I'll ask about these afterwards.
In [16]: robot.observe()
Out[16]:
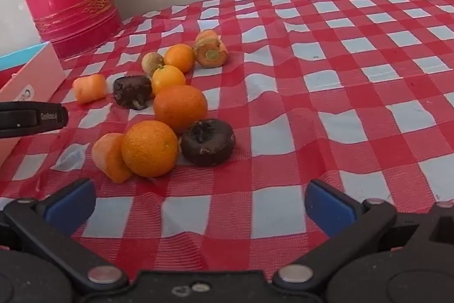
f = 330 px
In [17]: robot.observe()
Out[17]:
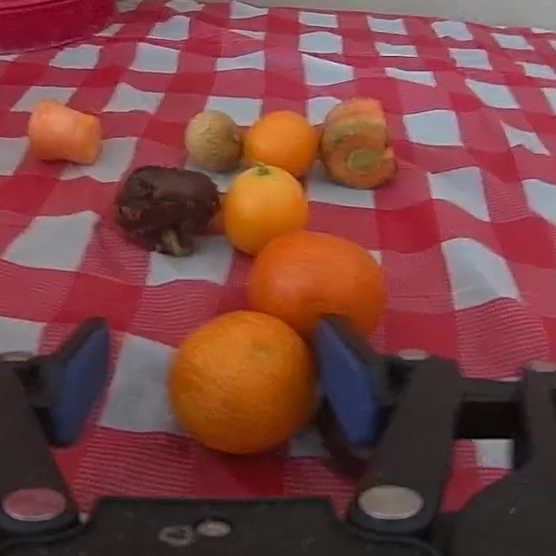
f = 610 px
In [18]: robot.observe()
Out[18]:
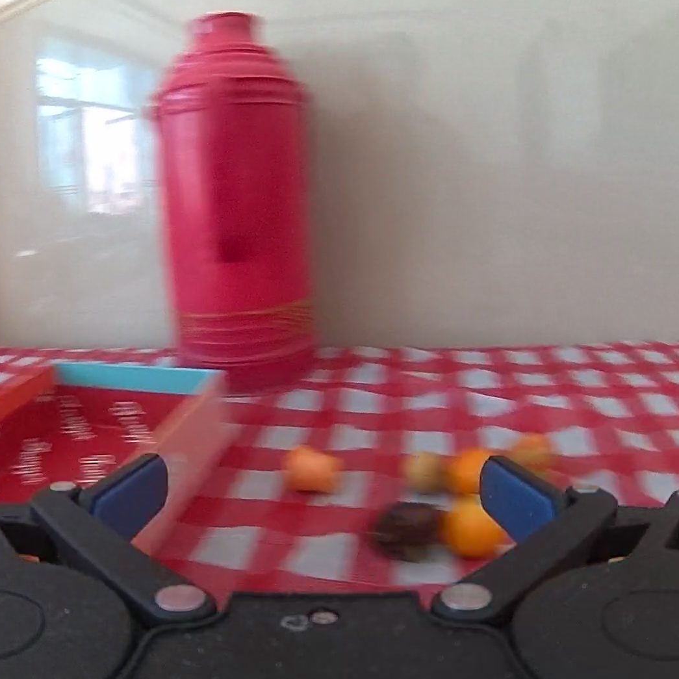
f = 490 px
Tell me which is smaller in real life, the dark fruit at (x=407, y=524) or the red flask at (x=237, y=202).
The dark fruit.

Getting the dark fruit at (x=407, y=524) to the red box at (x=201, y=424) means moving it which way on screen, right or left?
Left.

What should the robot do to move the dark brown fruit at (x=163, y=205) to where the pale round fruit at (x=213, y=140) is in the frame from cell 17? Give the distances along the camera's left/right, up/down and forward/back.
Right: 0.7 in / up: 1.0 in / forward: 1.9 in.

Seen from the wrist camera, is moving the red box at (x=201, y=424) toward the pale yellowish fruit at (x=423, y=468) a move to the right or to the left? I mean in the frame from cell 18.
Right.

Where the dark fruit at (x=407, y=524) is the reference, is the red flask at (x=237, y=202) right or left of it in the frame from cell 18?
Left.

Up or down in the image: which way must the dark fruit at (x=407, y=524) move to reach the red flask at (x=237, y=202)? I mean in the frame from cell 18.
Up.

